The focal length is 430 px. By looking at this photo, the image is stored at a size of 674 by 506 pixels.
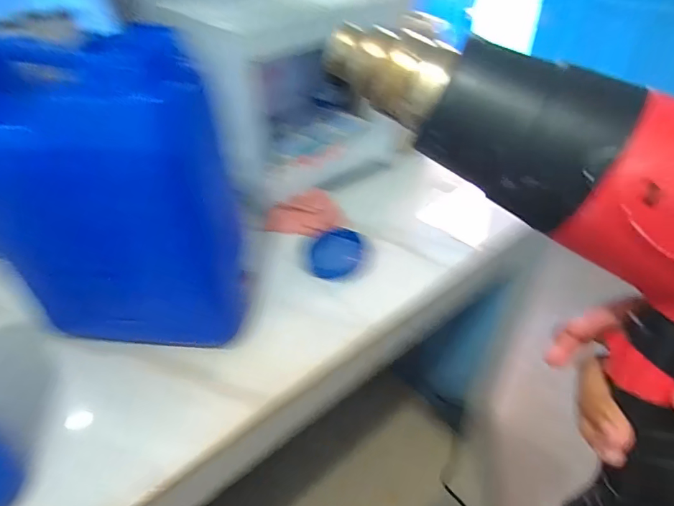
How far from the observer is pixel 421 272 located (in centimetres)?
73.4

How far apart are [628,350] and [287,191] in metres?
0.781

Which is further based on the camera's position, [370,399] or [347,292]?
[370,399]

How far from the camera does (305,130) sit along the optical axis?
87.5 centimetres

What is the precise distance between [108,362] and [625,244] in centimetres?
67.3

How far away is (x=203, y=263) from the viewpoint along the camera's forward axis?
2.052 ft

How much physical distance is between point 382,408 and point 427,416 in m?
0.140

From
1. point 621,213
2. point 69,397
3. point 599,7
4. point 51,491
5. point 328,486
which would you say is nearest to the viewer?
point 621,213

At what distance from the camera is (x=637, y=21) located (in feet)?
4.929

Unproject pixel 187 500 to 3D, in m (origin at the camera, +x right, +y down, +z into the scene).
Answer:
(-0.190, 0.315, 0.545)

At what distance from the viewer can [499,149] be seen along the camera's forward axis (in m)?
0.168

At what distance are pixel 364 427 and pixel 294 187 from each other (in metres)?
0.832

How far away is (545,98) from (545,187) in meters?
0.033

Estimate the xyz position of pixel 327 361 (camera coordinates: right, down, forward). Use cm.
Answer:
(-1.4, 15.8, 62.3)

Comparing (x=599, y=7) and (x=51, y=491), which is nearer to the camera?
(x=51, y=491)

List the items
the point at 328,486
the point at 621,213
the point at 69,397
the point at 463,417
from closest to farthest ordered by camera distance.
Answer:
the point at 621,213 < the point at 69,397 < the point at 463,417 < the point at 328,486

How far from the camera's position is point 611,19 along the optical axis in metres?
1.548

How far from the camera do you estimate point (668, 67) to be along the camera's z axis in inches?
59.35

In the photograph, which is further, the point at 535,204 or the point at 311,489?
the point at 311,489

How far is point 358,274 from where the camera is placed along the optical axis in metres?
0.735

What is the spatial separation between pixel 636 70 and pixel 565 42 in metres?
0.281

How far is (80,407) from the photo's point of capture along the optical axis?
59.3cm

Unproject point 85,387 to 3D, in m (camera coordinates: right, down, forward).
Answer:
(-0.358, 0.191, 0.609)
